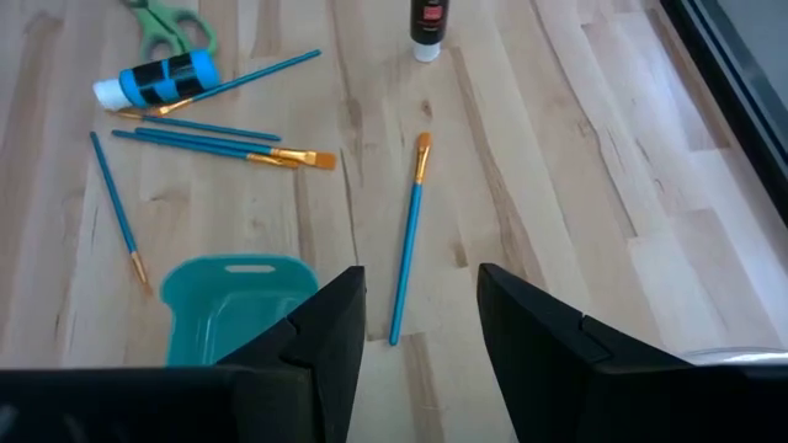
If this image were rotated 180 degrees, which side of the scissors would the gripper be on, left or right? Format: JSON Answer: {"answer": "left"}
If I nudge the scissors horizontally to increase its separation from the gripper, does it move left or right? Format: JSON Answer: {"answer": "left"}
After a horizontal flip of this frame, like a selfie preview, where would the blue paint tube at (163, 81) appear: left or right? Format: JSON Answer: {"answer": "right"}
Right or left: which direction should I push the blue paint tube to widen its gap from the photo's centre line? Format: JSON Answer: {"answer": "left"}
